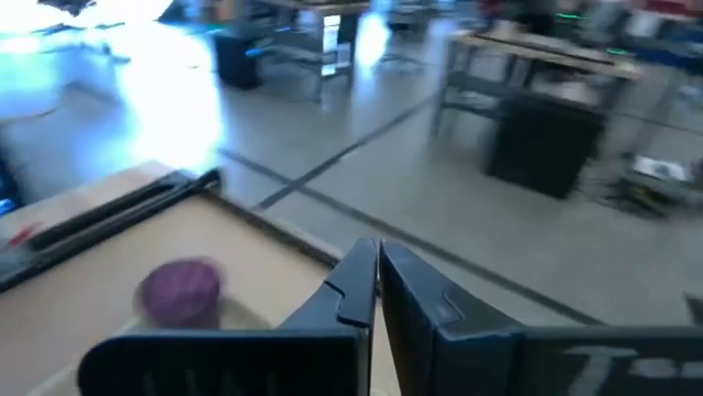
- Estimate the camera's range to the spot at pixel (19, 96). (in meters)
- 2.476 meters
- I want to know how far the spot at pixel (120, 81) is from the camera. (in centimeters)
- 284.4 centimeters
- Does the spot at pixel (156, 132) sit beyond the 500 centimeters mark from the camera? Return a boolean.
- false
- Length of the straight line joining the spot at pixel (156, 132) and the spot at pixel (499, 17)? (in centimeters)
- 219.9 centimeters
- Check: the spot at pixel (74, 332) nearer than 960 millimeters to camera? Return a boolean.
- true
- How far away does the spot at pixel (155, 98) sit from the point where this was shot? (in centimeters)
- 263.3 centimeters
